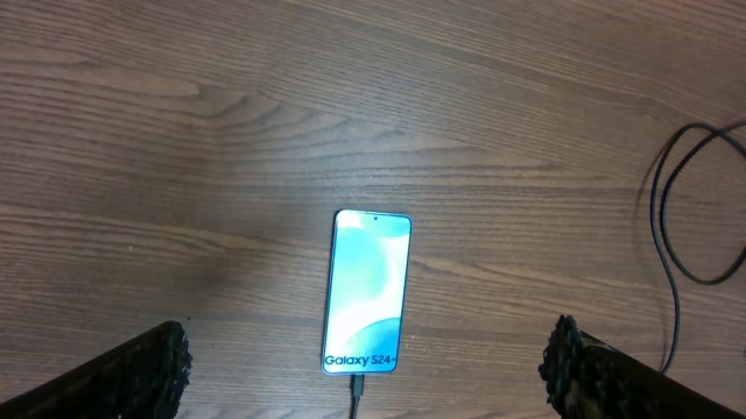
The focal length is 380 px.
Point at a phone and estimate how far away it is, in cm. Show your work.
Pixel: (371, 233)
Edge pixels: (359, 372), (374, 212)
Apparent size = √((374 - 359)² + (372 - 212)²) = 161 px
Physical size ≈ 15.6 cm
Depth = focal length × physical size / apparent size = 380 × 15.6 / 161 = 36.8 cm
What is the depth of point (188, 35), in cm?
31.6
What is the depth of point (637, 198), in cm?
45.2
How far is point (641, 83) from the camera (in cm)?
44.2
